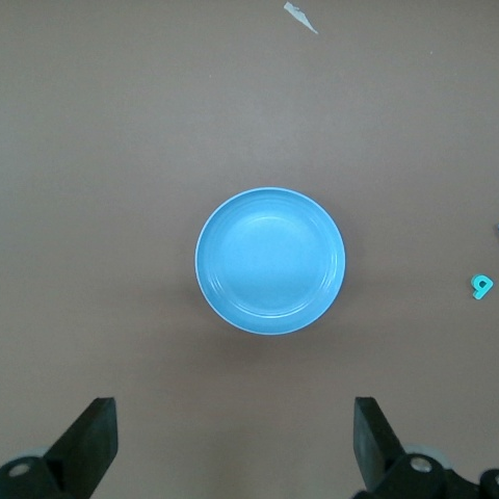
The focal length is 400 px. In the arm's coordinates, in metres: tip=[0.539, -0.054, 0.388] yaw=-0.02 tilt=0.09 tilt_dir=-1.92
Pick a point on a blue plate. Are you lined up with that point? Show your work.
Blue plate: at (269, 260)
Going straight down, the gripper lands at: (262, 249)
Offset right in the image ≈ 0.009 m
Offset up in the image ≈ -0.015 m
Image right, in the arm's axes = (cos(yaw), sin(yaw)) = (cos(-0.02), sin(-0.02)) = (1.000, -0.020)
Image up, in the arm's axes = (-sin(yaw), cos(yaw)) = (0.020, 1.000)
Move = offset right × image right + offset up × image up = 0.009 × (1.000, -0.020) + (-0.015) × (0.020, 1.000) = (0.009, -0.015) m
New position = tip + move = (0.539, -0.054) + (0.009, -0.015) = (0.548, -0.069) m
Length of the move = √(0.009² + (-0.015)²) = 0.017 m
Lined up (within 0.02 m)? 0.017 < 0.02, so yes
